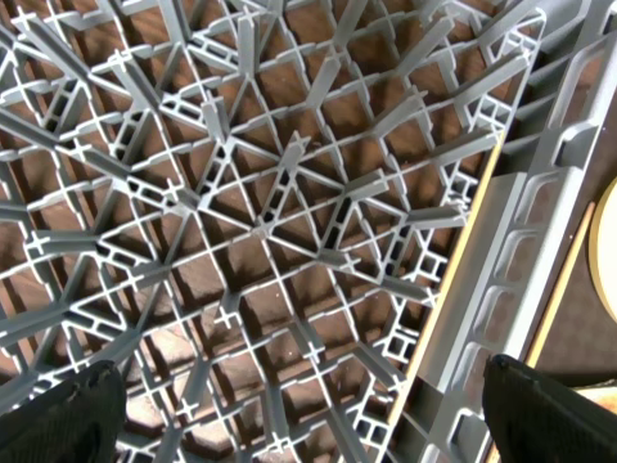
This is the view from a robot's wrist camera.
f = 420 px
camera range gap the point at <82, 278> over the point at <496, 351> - 4.5 cm
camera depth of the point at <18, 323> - 24.1 cm
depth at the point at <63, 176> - 28.8 cm
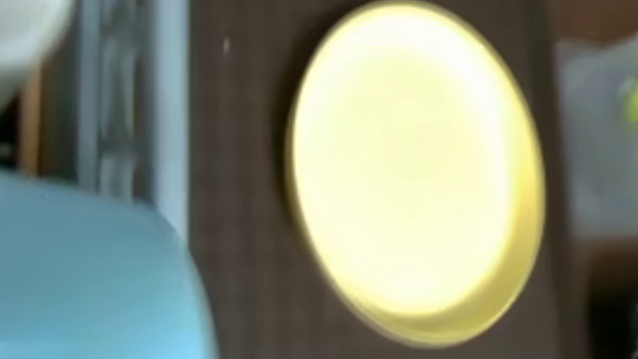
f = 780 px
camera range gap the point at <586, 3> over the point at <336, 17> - 16.2 cm
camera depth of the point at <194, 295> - 16.6 cm
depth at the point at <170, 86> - 25.0 cm
